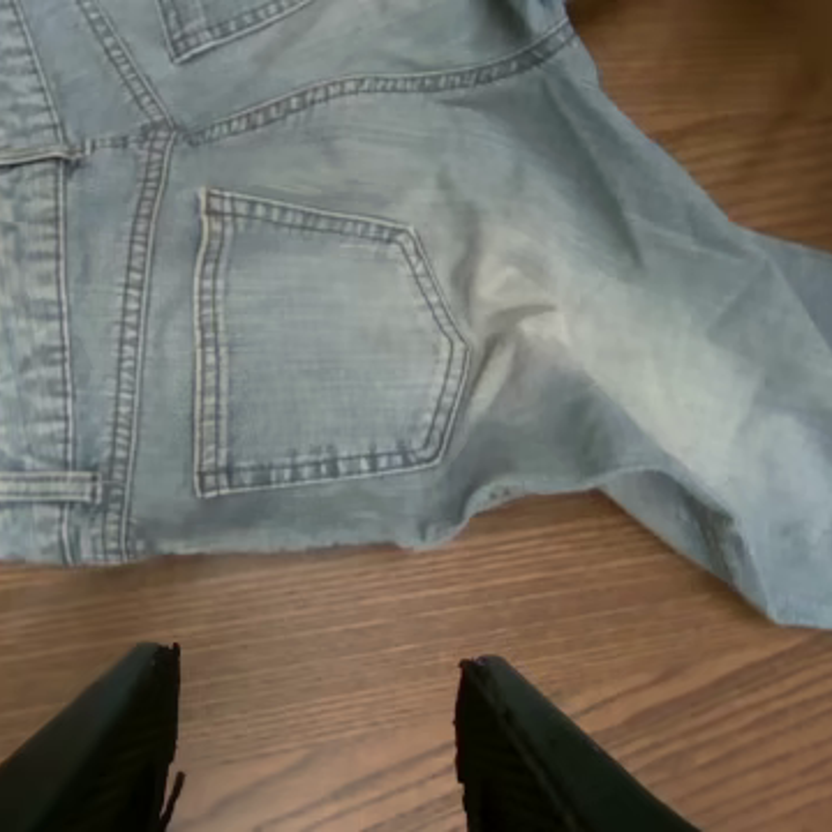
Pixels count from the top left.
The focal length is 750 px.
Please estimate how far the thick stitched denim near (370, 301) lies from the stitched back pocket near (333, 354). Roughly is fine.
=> I'd say 0.03m.
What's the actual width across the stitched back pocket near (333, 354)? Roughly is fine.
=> That'd be about 0.13m.
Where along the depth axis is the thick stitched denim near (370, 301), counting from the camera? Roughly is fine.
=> It's roughly 0.37m from the lens.
